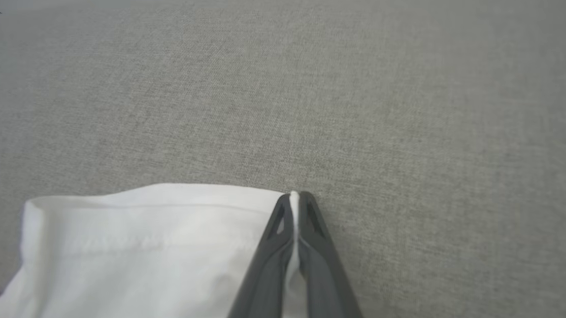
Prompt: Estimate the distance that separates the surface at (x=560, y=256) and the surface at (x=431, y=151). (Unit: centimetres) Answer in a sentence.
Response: The direct distance between the surface at (x=560, y=256) and the surface at (x=431, y=151) works out to 6.4cm.

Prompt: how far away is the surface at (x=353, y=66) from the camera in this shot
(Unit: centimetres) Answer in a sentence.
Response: The distance from the camera to the surface at (x=353, y=66) is 15.1cm.

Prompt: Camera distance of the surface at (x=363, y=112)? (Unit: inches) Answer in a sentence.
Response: From the viewpoint of this photo, the surface at (x=363, y=112) is 5.3in away.

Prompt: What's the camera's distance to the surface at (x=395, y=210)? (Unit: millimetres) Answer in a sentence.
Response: Measured from the camera, the surface at (x=395, y=210) is 109mm away.

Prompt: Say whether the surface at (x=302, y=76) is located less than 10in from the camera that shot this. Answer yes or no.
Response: Yes

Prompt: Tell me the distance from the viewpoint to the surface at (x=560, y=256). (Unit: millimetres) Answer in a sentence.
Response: Seen from the camera, the surface at (x=560, y=256) lies at a depth of 91mm.

